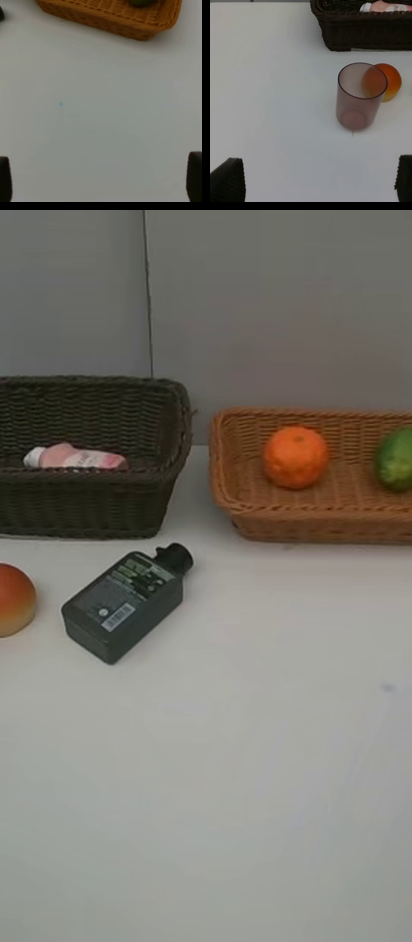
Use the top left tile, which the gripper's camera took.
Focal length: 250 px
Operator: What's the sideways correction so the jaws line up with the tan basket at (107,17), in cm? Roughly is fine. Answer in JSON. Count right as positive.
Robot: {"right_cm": 3}
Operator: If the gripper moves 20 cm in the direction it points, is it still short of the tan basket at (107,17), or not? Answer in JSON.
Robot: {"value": true}
